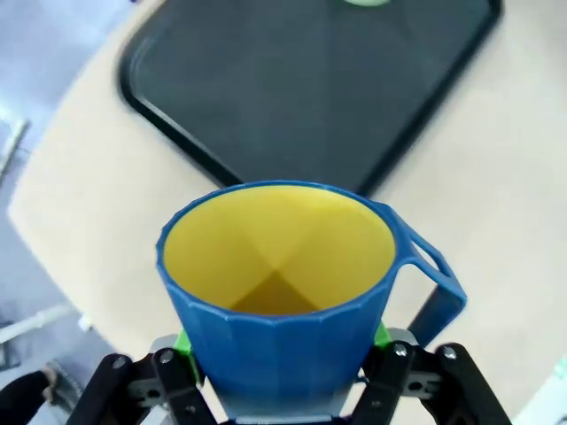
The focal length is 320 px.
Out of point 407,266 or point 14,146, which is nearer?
point 407,266

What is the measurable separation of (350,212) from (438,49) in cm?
21.3

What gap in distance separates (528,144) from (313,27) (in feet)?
0.717

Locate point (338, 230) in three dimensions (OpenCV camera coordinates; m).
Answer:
(0.022, 0.005, 0.123)

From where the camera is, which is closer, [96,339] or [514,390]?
[514,390]

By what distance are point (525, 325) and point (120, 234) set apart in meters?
0.382

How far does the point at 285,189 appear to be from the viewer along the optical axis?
0.410 feet

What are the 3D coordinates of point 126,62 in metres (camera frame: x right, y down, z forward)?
(-0.146, -0.146, 0.250)

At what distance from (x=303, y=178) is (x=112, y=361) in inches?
7.28

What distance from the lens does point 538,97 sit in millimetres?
221

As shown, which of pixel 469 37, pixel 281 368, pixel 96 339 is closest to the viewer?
pixel 281 368

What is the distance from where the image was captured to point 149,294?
0.258m

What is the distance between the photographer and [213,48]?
248 mm

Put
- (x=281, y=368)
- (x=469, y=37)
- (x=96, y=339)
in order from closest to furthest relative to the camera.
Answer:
(x=281, y=368), (x=469, y=37), (x=96, y=339)

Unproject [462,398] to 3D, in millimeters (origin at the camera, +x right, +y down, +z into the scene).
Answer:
(52, 52, 72)

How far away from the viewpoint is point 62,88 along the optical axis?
1221mm

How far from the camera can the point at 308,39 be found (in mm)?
239

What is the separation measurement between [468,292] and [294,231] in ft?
0.619

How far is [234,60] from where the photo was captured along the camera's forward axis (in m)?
0.246

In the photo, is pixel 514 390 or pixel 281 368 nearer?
pixel 281 368

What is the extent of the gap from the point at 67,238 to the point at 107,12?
4.953 ft

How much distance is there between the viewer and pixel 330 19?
0.779 ft

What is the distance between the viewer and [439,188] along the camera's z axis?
0.767 feet
